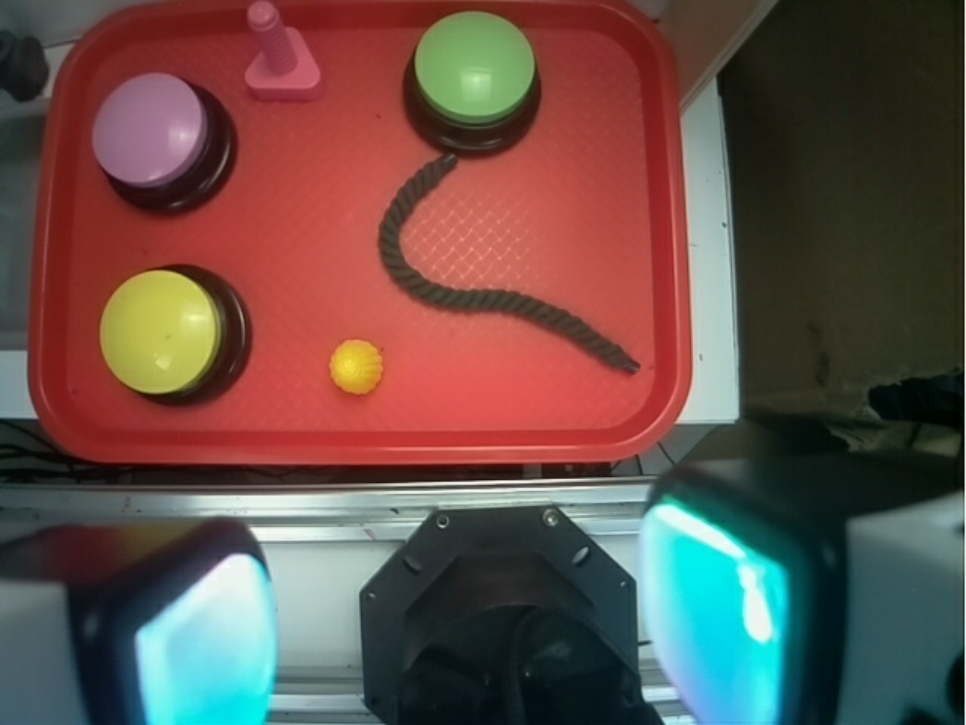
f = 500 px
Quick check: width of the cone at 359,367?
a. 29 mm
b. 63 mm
a
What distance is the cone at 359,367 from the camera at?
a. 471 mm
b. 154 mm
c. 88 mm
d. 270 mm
d
